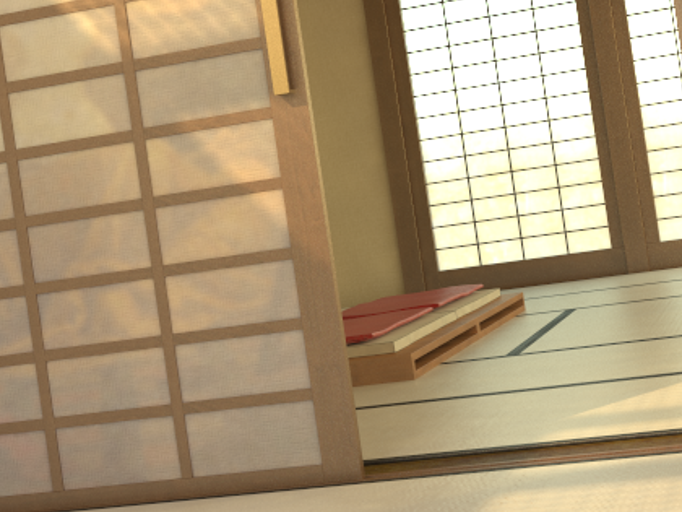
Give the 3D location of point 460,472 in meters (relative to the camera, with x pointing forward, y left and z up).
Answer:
(3.55, -0.29, -0.53)

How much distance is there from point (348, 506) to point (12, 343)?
3.69 ft

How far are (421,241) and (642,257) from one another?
150 centimetres

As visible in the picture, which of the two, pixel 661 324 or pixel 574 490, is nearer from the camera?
pixel 574 490

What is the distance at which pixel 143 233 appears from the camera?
380 centimetres

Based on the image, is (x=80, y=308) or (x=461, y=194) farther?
(x=461, y=194)

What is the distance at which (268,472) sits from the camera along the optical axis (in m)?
3.73

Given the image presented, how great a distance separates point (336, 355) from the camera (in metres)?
3.66

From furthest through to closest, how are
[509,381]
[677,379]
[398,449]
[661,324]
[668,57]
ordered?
[668,57], [661,324], [509,381], [677,379], [398,449]

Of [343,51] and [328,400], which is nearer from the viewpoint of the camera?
[328,400]

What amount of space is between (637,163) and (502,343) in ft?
11.2

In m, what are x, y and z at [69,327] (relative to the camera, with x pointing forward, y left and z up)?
(3.88, 0.72, -0.19)

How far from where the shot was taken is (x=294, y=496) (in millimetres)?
3571

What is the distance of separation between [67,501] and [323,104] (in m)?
6.27

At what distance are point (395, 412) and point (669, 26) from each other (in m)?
5.26

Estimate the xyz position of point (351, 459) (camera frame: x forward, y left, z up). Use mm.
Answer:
(3664, -29, -510)

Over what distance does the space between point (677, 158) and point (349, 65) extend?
231 centimetres

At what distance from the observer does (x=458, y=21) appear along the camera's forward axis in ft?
31.5

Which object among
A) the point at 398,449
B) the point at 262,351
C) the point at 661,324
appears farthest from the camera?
the point at 661,324

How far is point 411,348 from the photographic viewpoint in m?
5.67

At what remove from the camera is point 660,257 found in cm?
930

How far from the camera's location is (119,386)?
3.85 meters

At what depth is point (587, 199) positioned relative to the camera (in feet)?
31.0
